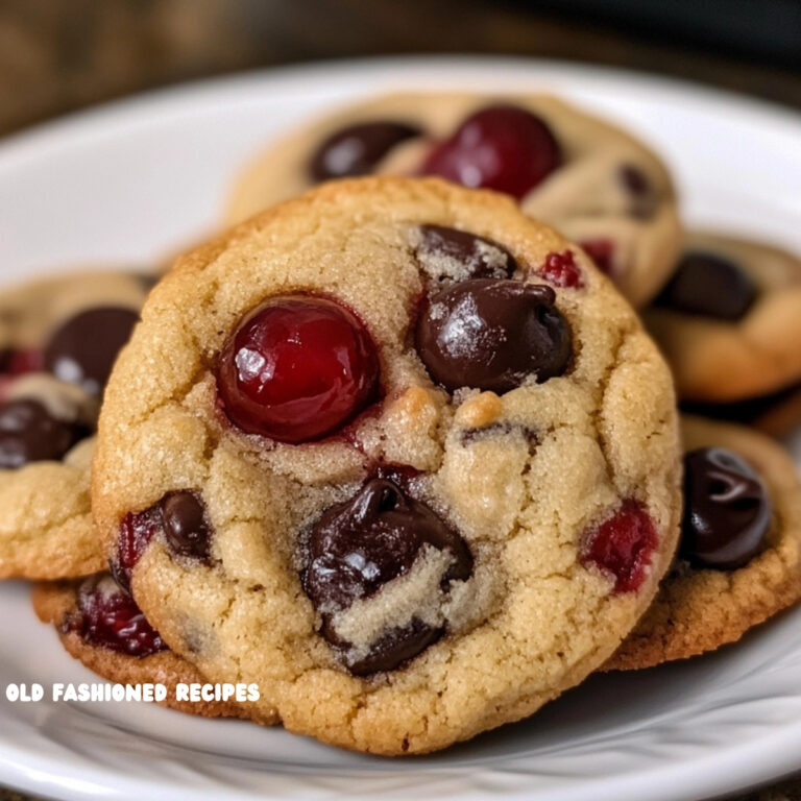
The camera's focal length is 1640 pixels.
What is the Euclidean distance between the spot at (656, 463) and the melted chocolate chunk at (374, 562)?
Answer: 4 centimeters
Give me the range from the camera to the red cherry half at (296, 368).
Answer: 19 centimeters
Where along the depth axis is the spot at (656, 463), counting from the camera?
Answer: 20 centimeters
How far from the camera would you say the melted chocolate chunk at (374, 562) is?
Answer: 19 centimeters
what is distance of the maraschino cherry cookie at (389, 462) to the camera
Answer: 20 centimeters
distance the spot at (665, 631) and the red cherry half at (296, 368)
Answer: 6 centimeters
